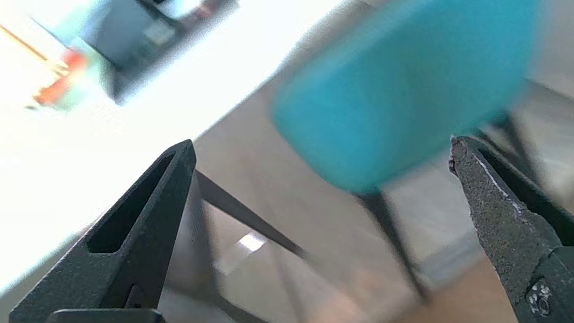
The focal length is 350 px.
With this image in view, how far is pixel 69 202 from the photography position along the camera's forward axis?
40.2cm

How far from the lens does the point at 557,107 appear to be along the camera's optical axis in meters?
0.96

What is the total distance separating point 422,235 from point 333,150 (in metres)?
0.70

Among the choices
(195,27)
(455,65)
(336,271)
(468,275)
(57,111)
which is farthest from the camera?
(336,271)

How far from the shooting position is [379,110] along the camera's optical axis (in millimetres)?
365

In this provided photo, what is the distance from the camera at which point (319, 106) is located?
337 mm

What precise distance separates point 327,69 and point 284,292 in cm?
98.7

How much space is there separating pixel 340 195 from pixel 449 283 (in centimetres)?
46.3

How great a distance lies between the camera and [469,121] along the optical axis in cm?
45.3

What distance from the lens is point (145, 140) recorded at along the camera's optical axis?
0.39 meters

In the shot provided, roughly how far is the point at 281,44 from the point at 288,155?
3.591ft

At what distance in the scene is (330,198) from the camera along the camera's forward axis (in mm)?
1235

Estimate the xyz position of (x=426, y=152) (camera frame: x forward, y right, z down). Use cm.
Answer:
(47.5, 19.8, -1.3)

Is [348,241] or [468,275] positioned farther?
[348,241]

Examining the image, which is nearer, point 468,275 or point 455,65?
point 455,65

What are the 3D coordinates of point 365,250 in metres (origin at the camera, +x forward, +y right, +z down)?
(1.062, 0.247, 0.279)

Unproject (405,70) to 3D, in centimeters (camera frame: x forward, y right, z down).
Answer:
(32.9, 11.7, -8.9)

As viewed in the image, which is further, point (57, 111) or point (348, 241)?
point (348, 241)

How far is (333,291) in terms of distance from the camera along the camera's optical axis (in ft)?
3.45

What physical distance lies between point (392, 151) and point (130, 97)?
1.205 feet

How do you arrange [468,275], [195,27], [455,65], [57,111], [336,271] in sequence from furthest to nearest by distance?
[336,271], [468,275], [57,111], [195,27], [455,65]

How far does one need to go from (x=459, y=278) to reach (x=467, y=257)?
0.194ft
